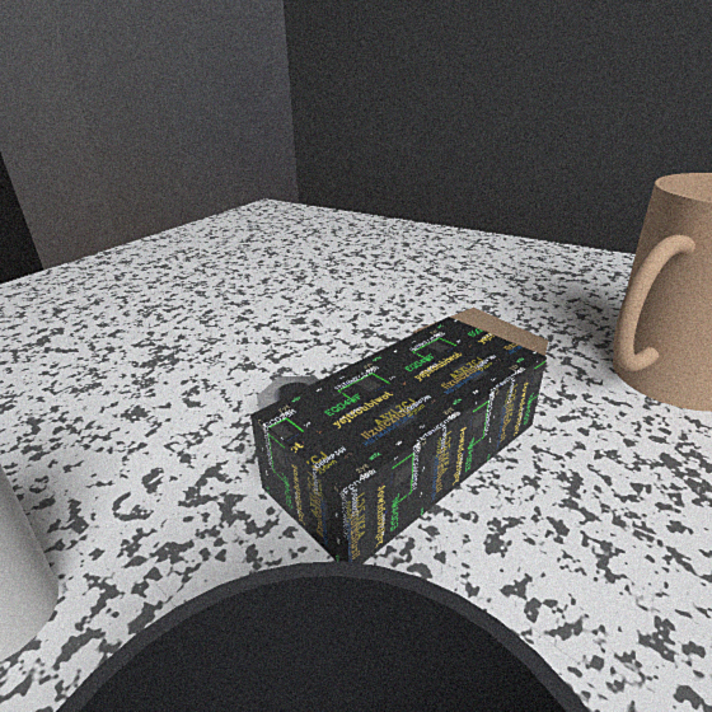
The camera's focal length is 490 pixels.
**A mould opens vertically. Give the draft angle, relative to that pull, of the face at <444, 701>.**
0 degrees

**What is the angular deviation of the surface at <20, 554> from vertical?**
2 degrees

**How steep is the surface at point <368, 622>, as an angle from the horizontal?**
90 degrees

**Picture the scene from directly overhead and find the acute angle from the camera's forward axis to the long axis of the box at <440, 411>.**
48 degrees

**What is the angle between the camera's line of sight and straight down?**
59 degrees

